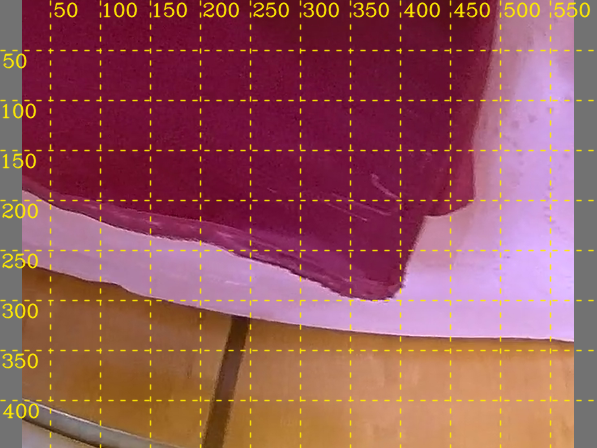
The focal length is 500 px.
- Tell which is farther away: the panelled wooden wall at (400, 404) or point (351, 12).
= panelled wooden wall at (400, 404)
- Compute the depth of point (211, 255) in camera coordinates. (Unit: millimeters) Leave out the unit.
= 350
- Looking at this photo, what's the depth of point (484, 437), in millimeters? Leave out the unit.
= 429
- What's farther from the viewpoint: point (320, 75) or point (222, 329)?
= point (222, 329)
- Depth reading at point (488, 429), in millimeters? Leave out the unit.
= 432
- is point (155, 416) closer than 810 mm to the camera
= yes
